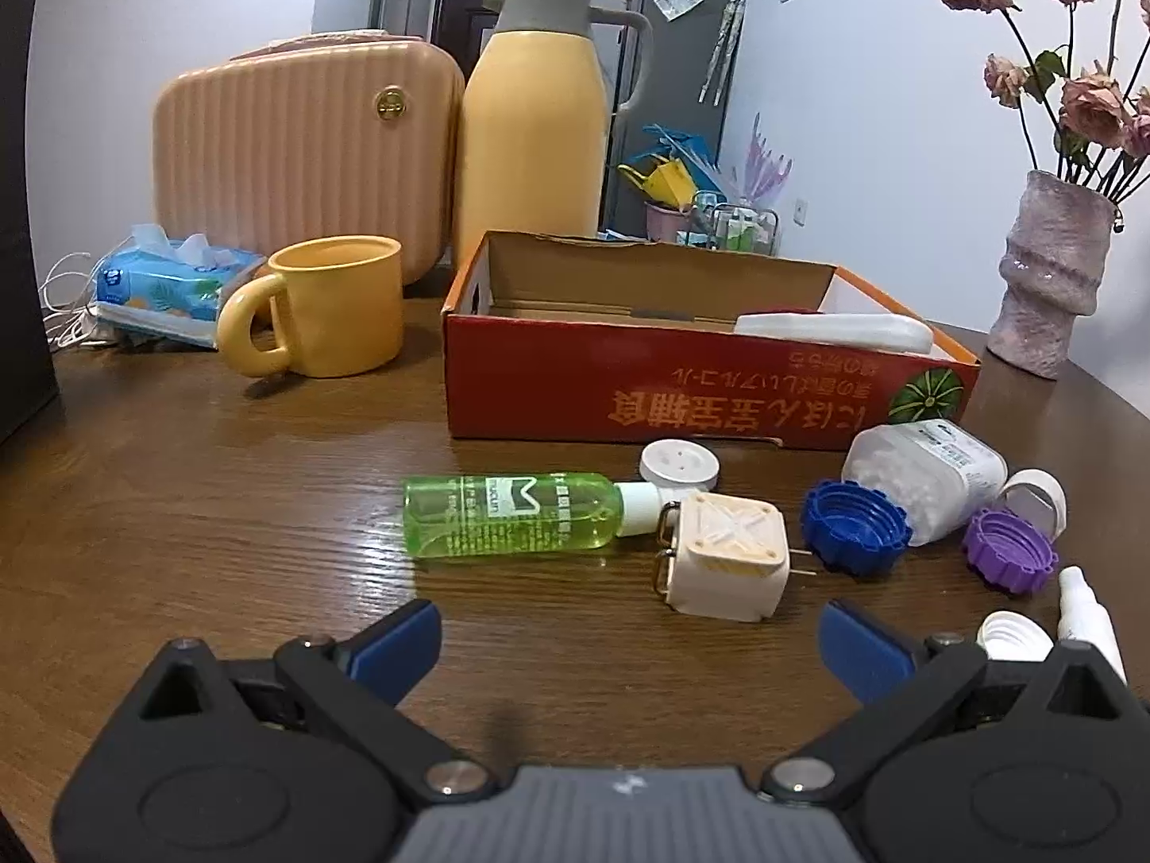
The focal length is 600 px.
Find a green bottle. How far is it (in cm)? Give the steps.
Position in the image: (509, 516)
Endpoints: (403, 519), (663, 505)
Size in the image = sqrt((663 - 403)**2 + (519 - 505)**2) = 260 px
Real size ~ 10.5 cm
Distance from the camera = focal length * real size / size in the image = 600 * 10.5 / 260 = 24.2 cm
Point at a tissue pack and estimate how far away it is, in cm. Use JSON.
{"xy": [171, 285], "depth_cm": 33.5}
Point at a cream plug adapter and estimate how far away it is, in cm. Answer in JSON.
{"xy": [727, 557], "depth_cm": 20.9}
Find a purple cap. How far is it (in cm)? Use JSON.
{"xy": [1011, 549], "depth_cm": 25.9}
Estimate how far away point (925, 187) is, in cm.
113.1
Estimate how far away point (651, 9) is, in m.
2.31
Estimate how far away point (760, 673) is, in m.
0.20
